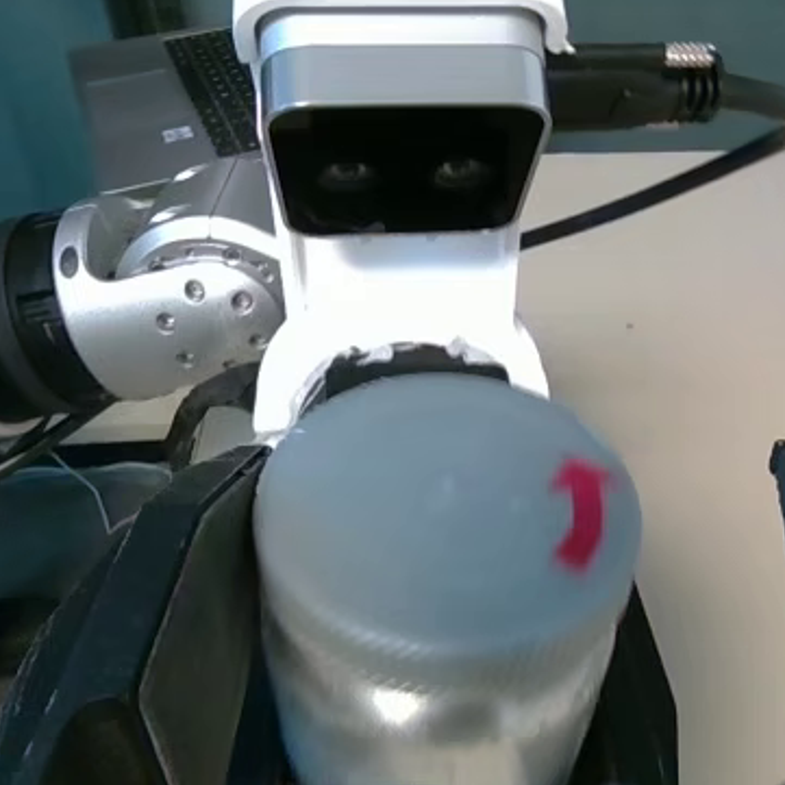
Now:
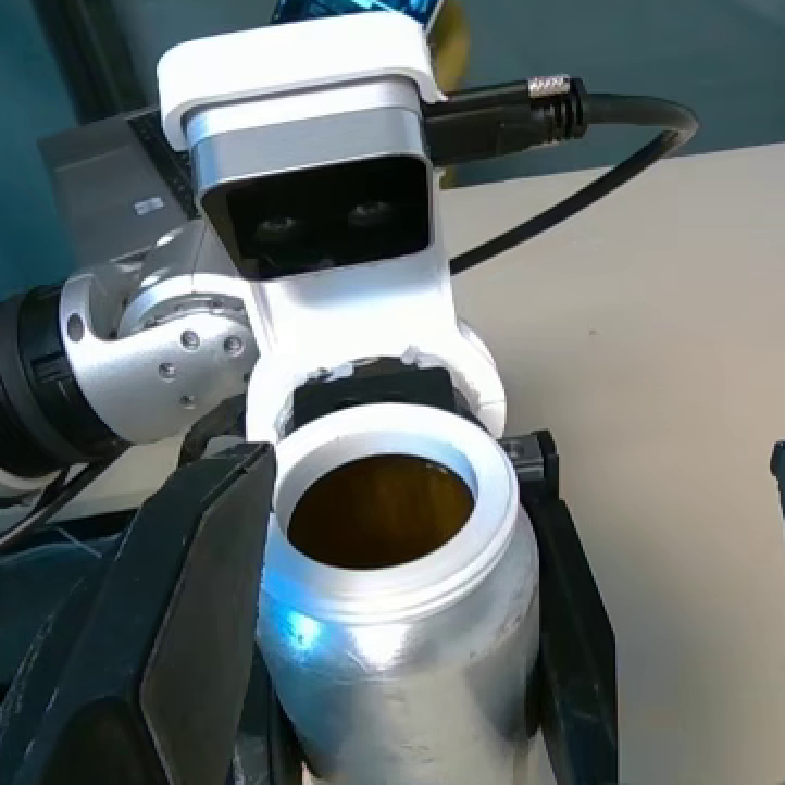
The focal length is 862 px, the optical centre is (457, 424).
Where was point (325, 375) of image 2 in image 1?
[357, 355]
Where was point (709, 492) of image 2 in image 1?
[739, 515]
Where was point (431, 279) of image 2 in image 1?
[496, 258]
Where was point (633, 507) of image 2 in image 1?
[657, 521]
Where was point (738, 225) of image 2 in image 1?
out of view
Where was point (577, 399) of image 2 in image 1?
[607, 396]
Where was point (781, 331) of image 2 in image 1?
out of view
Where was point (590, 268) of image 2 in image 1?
[634, 257]
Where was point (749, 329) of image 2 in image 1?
out of view
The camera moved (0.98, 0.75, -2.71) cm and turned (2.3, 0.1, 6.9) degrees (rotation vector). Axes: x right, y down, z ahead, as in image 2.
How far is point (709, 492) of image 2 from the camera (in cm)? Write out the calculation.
Same point in image 1: (739, 515)
Lens distortion: small
With the camera's turn undone = (739, 515) rotated by (-2.3, -0.1, -6.9) degrees = (750, 515)
Parallax in x = 750 − 709 = 41 px
Pixels from centre = 750 − 457 = 293 px
Depth = (focal length × move right − pixels from centre × move ahead) / parallax = (862 × 0.98 − 293 × (-2.71)) / 41 = (844.76 − (-794.03)) / 41 = 1638.79 / 41 = 40.0 cm
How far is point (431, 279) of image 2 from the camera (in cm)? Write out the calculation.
Same point in image 1: (496, 258)
Lens distortion: small
With the camera's turn undone = (496, 258) rotated by (-2.3, -0.1, -6.9) degrees = (476, 290)
Parallax in x = 476 − 431 = 45 px
Pixels from centre = 476 − 457 = 19 px
Depth = (focal length × move right − pixels from centre × move ahead) / parallax = (862 × 0.98 − 19 × (-2.71)) / 45 = (844.76 − (-51.49)) / 45 = 896.25 / 45 = 19.9 cm
